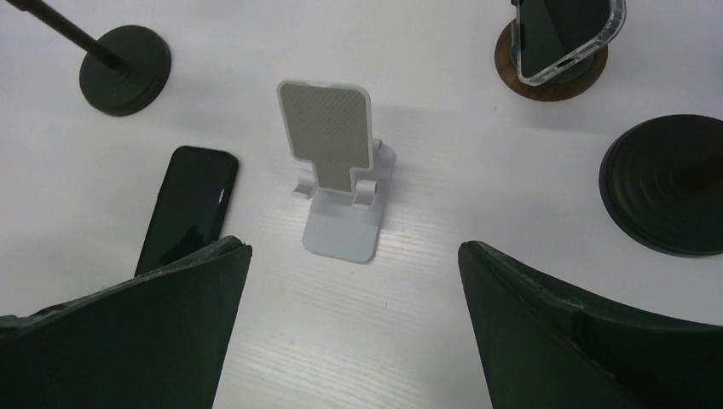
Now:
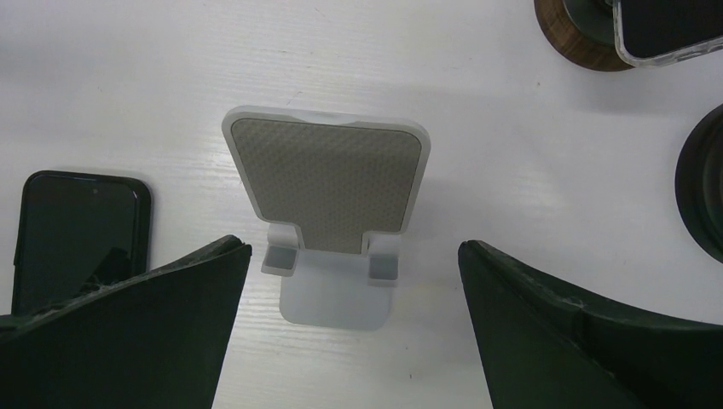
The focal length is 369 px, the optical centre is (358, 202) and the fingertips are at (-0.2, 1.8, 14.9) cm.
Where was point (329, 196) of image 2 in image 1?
[327, 136]
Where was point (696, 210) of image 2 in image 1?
[612, 200]
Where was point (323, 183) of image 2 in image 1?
[323, 126]
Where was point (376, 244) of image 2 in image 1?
[360, 184]
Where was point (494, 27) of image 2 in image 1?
[466, 72]
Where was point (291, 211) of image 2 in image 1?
[309, 150]
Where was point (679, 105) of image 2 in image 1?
[595, 126]
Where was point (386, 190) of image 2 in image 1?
[355, 131]
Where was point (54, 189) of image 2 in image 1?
[187, 156]
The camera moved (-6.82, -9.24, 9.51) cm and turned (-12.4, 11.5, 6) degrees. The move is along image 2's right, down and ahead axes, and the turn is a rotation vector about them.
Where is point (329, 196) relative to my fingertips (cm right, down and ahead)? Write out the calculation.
In image 1: (327, 136)
Lens distortion: small
Without the rotation = (327, 136) rotated by (12.4, -11.5, -6) degrees = (233, 52)
Disparity in y = 52 - 196 = -144 px
Pixels from centre = 52 - 202 = -150 px
Depth = (focal length * move down - pixels from centre * move ahead) / disparity = (369 * (-9.24) - (-150) * 9.51) / (-144) = (-3409.56 - (-1426.5)) / (-144) = -1983.06 / (-144) = 13.8 cm
Right of the camera = (x - centre x) * depth / focal length = (329 - 358) * 13.8 / 369 = -1.1 cm
Down from the camera = (y - centre y) * depth / focal length = (196 - 202) * 13.8 / 369 = -0.2 cm
Offset = (right, down, depth) - fingertips = (-1.1, -0.2, 13.8) - (-0.2, 1.8, 14.9) = (-0.9, -2.0, -1.1) cm
Between the fingers? no
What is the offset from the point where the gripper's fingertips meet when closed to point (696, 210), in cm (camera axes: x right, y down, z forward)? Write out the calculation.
In image 1: (612, 200)
Lens distortion: small
Without the rotation = (612, 200) rotated by (12.4, -11.5, -6) degrees = (515, 102)
Disparity in x = 515 - 696 = -181 px
Pixels from centre = 515 - 358 = 157 px
Depth = (focal length * move right - pixels from centre * move ahead) / disparity = (369 * (-6.82) - 157 * 9.51) / (-181) = (-2516.58 - 1493.07) / (-181) = -4009.65 / (-181) = 22.2 cm
Right of the camera: about 20.7 cm
Down from the camera: about 0.4 cm
Offset = (right, down, depth) - fingertips = (20.7, 0.4, 22.2) - (-0.2, 1.8, 14.9) = (20.9, -1.4, 7.3) cm
Between the fingers? no
